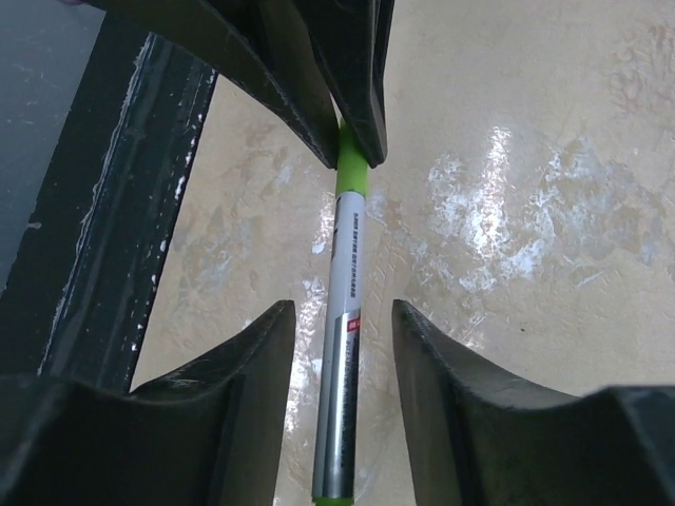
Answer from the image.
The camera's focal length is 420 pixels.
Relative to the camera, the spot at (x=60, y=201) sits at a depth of 304 mm.
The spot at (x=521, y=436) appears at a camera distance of 46 mm.
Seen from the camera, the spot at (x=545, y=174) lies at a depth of 268 mm.
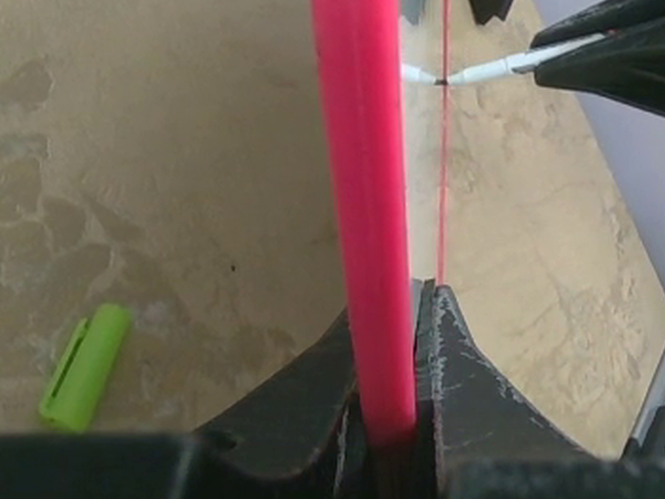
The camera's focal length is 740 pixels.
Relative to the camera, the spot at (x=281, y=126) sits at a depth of 354 mm.
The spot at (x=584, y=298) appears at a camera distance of 552 mm.
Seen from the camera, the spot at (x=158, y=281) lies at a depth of 280 mm.
